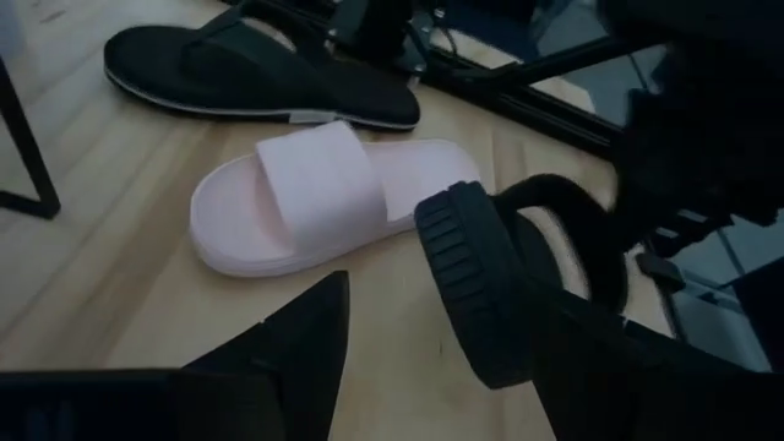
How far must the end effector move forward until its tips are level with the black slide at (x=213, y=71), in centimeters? Roughly 26.1 centimeters
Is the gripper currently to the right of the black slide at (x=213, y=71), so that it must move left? Yep
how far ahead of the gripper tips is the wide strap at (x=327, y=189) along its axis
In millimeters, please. Roughly 169 millimeters
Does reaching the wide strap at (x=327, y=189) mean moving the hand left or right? Left
